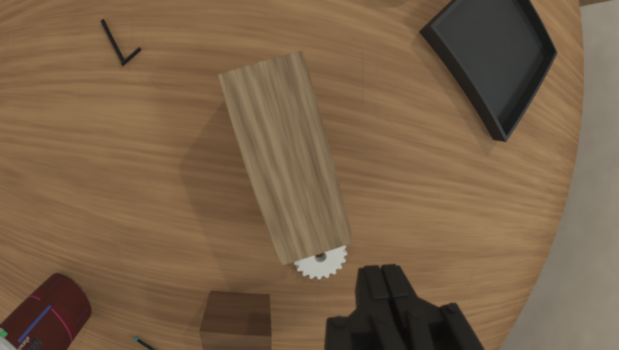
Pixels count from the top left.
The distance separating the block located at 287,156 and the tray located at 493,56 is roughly 24 cm.
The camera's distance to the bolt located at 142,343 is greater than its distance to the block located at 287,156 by 8 cm.
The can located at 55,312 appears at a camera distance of 15 cm.
